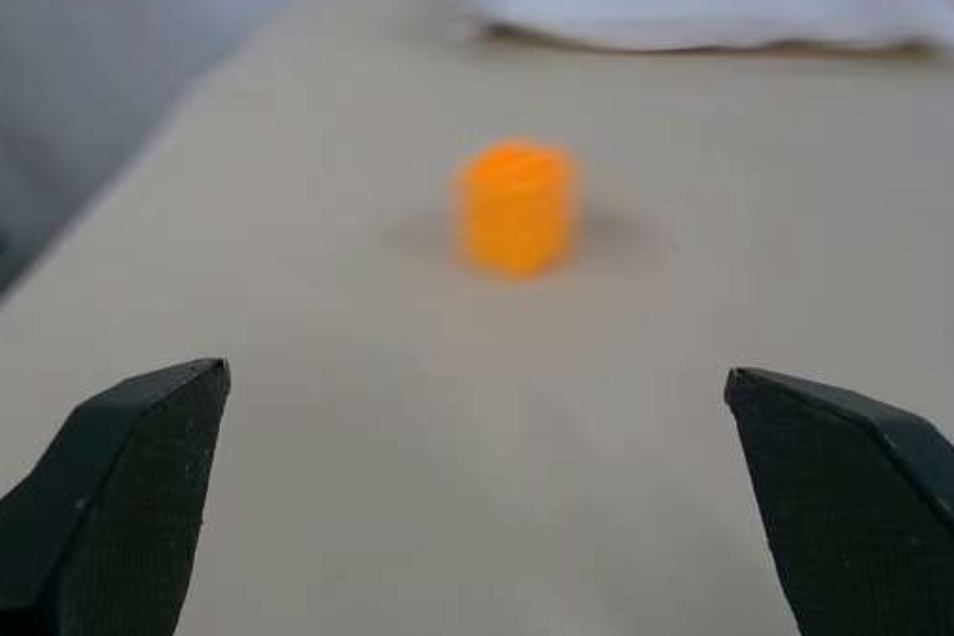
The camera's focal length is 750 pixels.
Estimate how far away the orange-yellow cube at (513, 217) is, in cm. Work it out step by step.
Real span ≈ 5.5 cm
Edges: (513, 139), (513, 277)
Span in pixels = 277 − 139 = 138 px
Depth = focal length × real span / span in pixels = 750 × 5.5 / 138 = 29.9 cm
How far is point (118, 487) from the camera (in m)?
0.068
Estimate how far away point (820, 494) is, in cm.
8.1
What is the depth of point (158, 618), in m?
0.077
